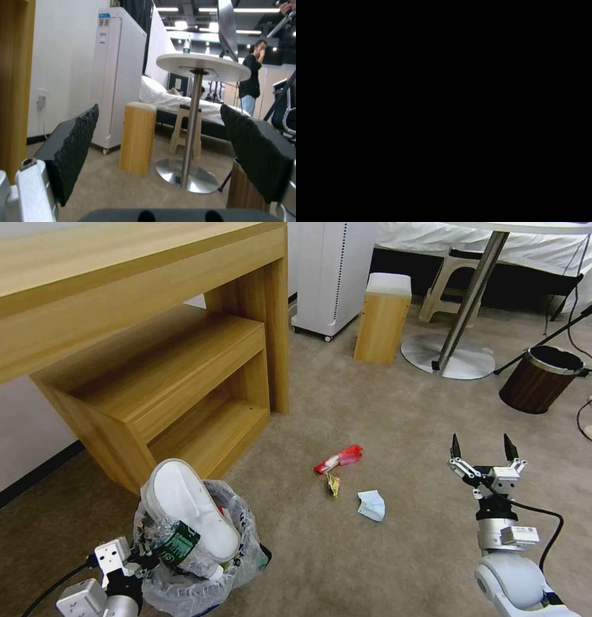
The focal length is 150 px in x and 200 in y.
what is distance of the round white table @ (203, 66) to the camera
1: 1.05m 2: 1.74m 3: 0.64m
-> 1
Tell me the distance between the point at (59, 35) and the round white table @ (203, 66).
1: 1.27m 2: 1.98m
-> 1
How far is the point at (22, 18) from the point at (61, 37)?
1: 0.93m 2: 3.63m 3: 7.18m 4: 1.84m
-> 1
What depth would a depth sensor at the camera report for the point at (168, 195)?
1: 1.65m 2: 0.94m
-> 2
